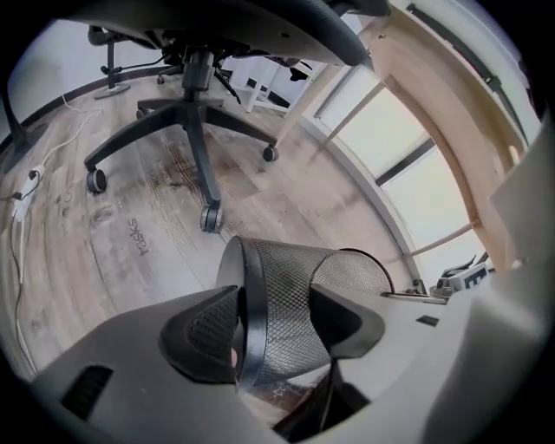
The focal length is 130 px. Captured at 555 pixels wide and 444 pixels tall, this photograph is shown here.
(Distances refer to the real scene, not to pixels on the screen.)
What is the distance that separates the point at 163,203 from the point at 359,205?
1.01 meters

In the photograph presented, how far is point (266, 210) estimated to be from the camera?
426 mm

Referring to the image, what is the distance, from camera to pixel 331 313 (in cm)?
6.4

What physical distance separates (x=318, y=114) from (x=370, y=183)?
35.07 inches

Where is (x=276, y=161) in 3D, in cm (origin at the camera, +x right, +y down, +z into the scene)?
(0.5, -28.3, 57.4)

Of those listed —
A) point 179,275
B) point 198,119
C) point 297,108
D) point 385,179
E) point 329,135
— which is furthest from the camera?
point 385,179

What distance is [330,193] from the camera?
0.67m

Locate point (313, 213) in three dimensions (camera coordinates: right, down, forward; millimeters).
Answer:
(159, -37, 527)

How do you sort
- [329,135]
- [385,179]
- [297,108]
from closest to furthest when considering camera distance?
[297,108], [329,135], [385,179]

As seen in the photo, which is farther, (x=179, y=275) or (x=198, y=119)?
(x=198, y=119)

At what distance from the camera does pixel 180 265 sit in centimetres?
24.8

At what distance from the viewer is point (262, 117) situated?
756 millimetres

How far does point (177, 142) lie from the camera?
376 millimetres

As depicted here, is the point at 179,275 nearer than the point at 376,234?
Yes

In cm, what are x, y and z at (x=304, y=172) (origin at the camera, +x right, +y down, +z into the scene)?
(15.4, -26.3, 64.6)

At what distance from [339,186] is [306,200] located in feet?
1.27

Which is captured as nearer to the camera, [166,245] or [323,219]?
[166,245]

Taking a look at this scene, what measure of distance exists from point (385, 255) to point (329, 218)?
57.0cm

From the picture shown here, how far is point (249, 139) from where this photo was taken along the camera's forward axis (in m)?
0.57

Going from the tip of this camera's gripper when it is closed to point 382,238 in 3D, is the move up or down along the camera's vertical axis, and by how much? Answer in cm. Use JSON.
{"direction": "down", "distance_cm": 6.5}

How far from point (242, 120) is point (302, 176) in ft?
1.19

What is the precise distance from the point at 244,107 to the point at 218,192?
0.90 m

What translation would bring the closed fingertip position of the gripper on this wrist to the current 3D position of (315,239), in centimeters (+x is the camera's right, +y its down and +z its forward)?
(14.0, 1.0, 35.9)

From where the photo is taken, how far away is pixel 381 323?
3.6cm

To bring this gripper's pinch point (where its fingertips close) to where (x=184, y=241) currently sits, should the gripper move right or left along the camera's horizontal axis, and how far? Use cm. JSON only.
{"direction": "left", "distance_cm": 22.3}

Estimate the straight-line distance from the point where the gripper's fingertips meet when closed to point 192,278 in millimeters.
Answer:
246

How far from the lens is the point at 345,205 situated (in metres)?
0.70
